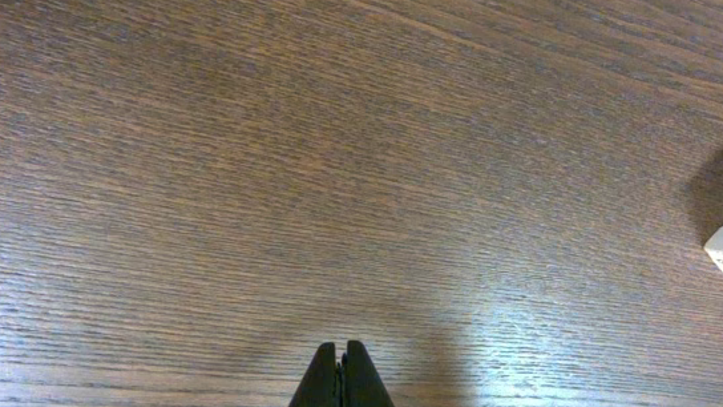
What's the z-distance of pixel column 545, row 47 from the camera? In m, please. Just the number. 0.158
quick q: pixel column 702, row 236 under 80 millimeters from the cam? no
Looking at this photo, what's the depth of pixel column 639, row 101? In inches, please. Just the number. 6.8
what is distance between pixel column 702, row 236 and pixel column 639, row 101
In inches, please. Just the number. 2.8
